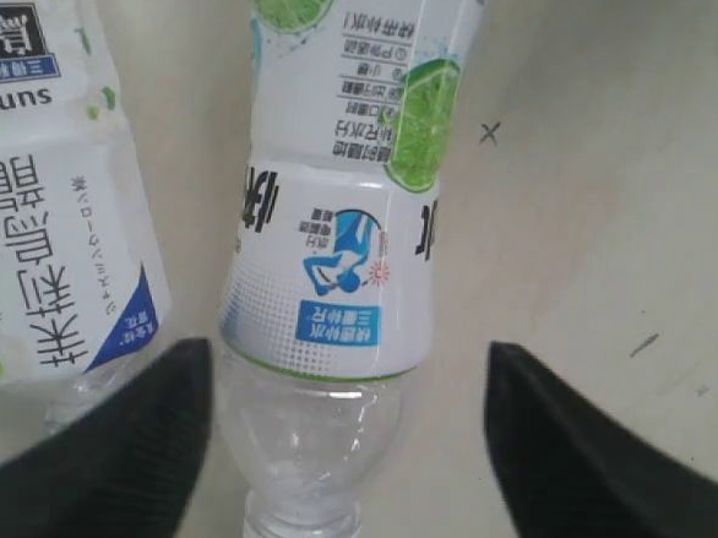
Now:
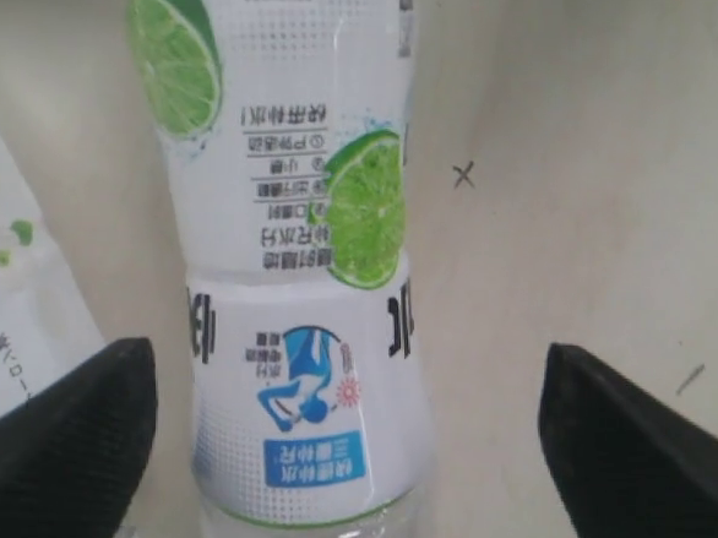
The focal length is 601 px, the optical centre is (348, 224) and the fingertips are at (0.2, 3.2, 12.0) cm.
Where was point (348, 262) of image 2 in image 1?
[401, 164]
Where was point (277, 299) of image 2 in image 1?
[337, 183]
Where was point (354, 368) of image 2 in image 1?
[387, 254]
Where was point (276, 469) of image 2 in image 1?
[307, 325]
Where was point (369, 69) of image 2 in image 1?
[453, 4]
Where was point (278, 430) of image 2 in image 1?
[315, 293]
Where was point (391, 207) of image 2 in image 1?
[441, 129]
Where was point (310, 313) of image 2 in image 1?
[362, 199]
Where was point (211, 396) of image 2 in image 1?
[257, 260]
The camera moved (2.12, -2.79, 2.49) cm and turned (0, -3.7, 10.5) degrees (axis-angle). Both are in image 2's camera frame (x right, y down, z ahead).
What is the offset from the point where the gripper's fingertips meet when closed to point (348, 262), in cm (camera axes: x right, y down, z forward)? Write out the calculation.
Match in image 1: (401, 164)
Lens distortion: small
With the camera's turn undone = (401, 164) rotated by (0, 3.7, -10.5) degrees = (428, 151)
Disparity in y = 151 - 262 = -111 px
Pixels from centre = 151 - 224 = -73 px
Depth = (focal length * move down - pixels from centre * move ahead) / disparity = (601 * (-2.79) - (-73) * 2.49) / (-111) = (-1676.79 - (-181.77)) / (-111) = -1495.02 / (-111) = 13.5 cm
Right of the camera = (x - centre x) * depth / focal length = (348 - 348) * 13.5 / 601 = 0.0 cm
Down from the camera = (y - centre y) * depth / focal length = (262 - 224) * 13.5 / 601 = 0.9 cm
From the fingertips = (right, down, depth) - fingertips = (0.0, 0.9, 13.5) - (0.2, 3.2, 12.0) = (-0.2, -2.3, 1.5) cm
Is that point where the fingertips would close? no
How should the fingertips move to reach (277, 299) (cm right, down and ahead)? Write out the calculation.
Match in image 1: (337, 183)
Lens distortion: small
With the camera's turn undone = (337, 183) rotated by (0, 3.7, -10.5) degrees = (368, 182)
Disparity in y = 182 - 299 = -117 px
Pixels from centre = 182 - 224 = -42 px
Depth = (focal length * move down - pixels from centre * move ahead) / disparity = (601 * (-2.79) - (-42) * 2.49) / (-117) = (-1676.79 - (-104.58)) / (-117) = -1572.21 / (-117) = 13.4 cm
Right of the camera = (x - centre x) * depth / focal length = (277 - 348) * 13.4 / 601 = -1.6 cm
Down from the camera = (y - centre y) * depth / focal length = (299 - 224) * 13.4 / 601 = 1.7 cm
From the fingertips = (right, down, depth) - fingertips = (-1.6, 1.7, 13.4) - (0.2, 3.2, 12.0) = (-1.8, -1.5, 1.4) cm
Is that point where the fingertips would close? no
